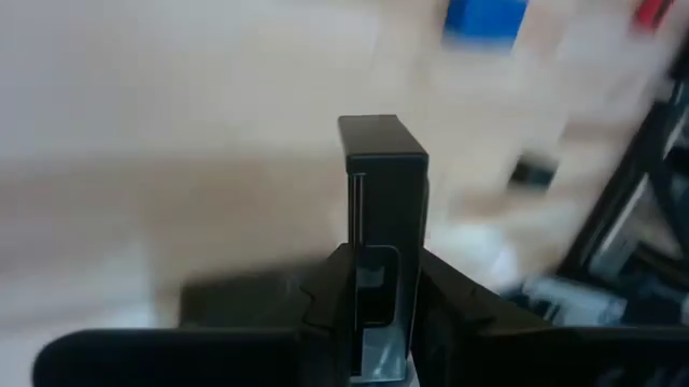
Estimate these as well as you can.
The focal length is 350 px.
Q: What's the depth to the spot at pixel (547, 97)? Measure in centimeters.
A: 35
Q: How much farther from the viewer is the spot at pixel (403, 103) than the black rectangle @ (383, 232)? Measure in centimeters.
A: 18
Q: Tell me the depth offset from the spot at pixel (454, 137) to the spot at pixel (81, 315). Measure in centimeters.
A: -9
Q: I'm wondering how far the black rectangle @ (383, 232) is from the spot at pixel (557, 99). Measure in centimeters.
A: 37
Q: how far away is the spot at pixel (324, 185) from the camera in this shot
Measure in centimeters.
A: 26
